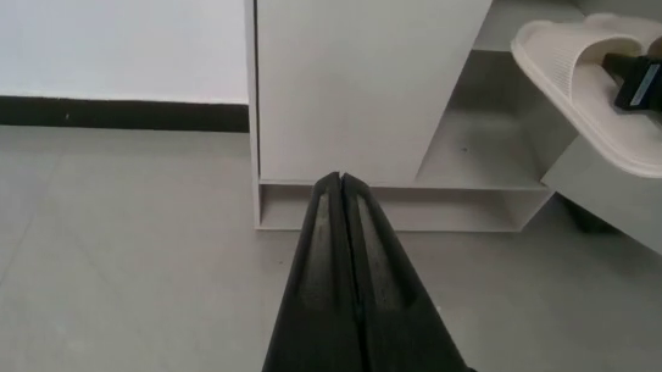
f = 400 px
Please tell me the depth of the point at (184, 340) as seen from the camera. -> Approx. 54.7 cm
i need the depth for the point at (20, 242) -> Approx. 60.2 cm
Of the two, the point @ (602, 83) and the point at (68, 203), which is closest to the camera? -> The point @ (602, 83)
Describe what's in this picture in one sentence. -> A dark two-fingered gripper is held over a light grey floor in front of a white cabinet with a flat panel and open shelving, with a whitish curved item and a black part at the right edge.
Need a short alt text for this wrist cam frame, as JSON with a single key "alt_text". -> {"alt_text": "Black gripper fingers pointing toward a white cabinet on a pale grey floor, with a whitish curved object at the upper right"}
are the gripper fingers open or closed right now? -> closed, or very nearly
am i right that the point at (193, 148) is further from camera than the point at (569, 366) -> Yes
